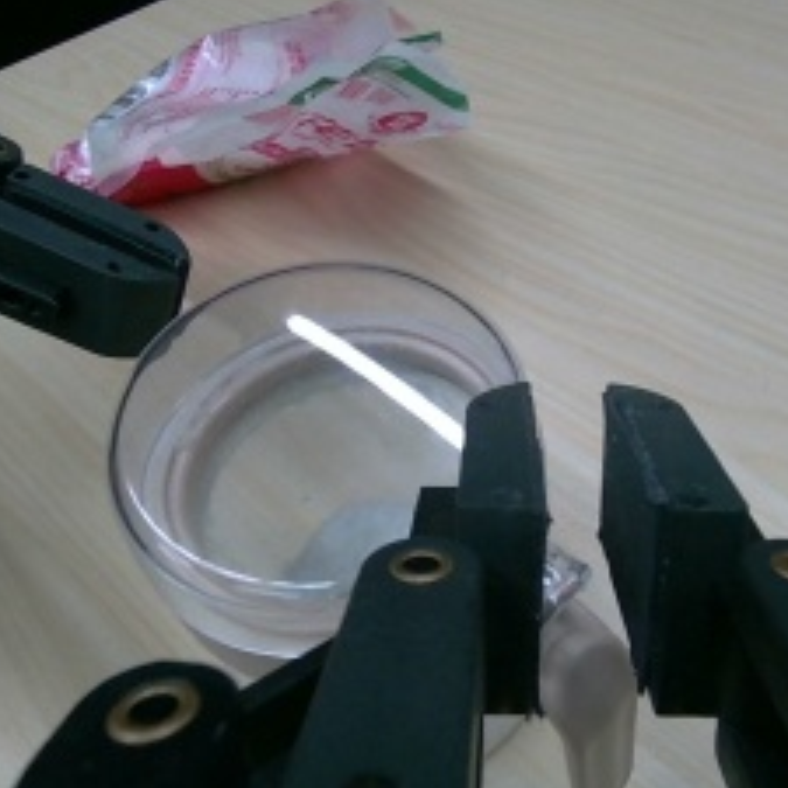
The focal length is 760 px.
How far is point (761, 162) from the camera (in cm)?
35.7
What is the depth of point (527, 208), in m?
0.345
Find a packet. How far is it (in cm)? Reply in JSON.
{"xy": [320, 82], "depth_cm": 27.1}
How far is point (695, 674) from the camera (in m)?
0.078
